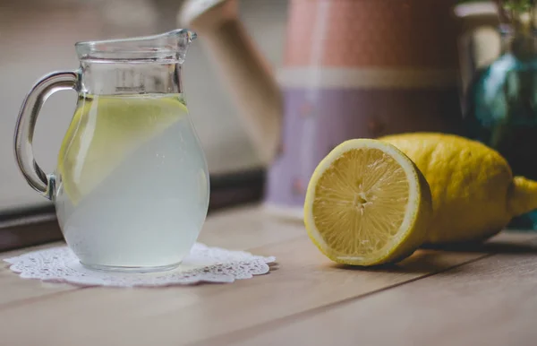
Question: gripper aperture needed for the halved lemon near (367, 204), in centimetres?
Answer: About 6.9 centimetres, judging by the image.

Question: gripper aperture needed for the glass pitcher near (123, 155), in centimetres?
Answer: About 11.6 centimetres, judging by the image.

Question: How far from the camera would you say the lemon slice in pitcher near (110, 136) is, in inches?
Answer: About 22.5 inches.

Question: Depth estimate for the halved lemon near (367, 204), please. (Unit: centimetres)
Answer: Its depth is about 61.6 centimetres.

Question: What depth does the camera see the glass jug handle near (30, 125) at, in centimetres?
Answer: Looks like 60.3 centimetres.

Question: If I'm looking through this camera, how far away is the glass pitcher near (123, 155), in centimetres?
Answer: The depth is 56.9 centimetres.

